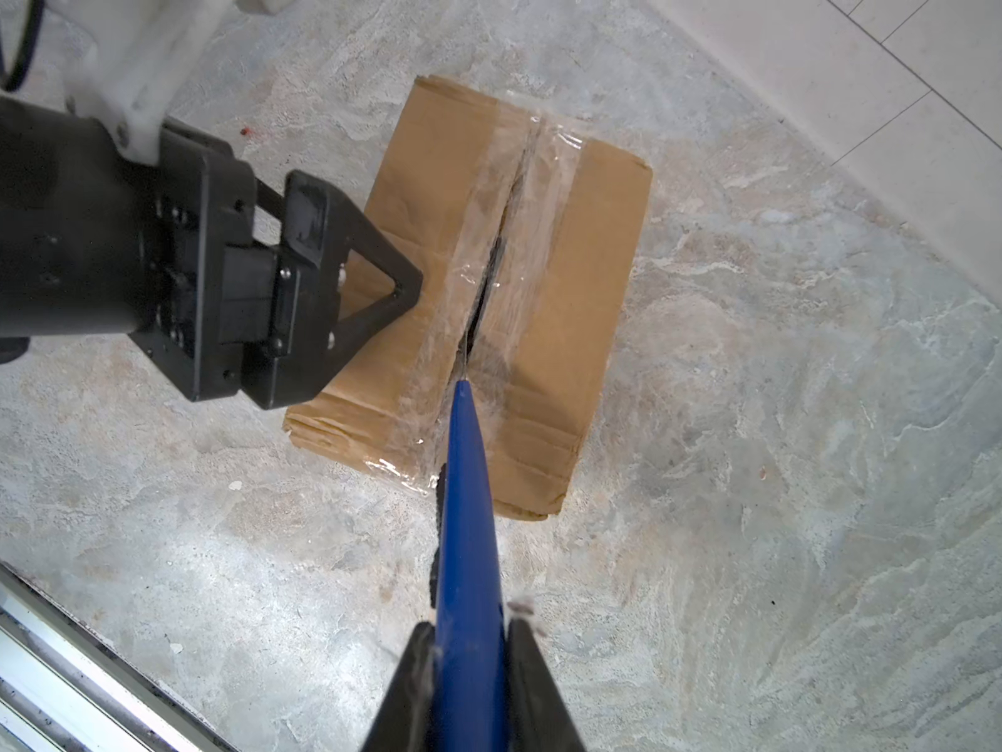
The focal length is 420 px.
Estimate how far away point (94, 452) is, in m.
0.31
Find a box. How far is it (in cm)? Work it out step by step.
Location: (511, 205)
Edges: (413, 488), (552, 118)
Span in pixels = sqrt((552 - 413)^2 + (488 - 118)^2) = 395 px
Real span ≈ 18.2 cm
Distance = focal length * real span / span in pixels = 420 * 18.2 / 395 = 19.4 cm
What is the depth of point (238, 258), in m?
0.12
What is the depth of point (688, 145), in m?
0.42
